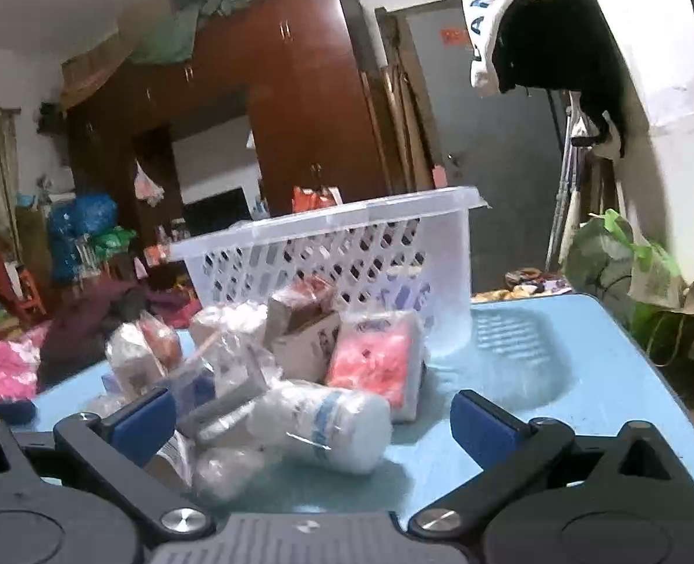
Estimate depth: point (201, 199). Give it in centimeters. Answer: 319 centimeters.
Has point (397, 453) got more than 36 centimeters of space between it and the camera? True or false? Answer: False.
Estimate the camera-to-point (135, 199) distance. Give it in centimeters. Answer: 308 centimeters.
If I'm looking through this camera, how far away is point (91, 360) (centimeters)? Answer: 106 centimeters.
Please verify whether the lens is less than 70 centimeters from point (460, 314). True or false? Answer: True.
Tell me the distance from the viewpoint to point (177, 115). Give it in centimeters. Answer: 279 centimeters.
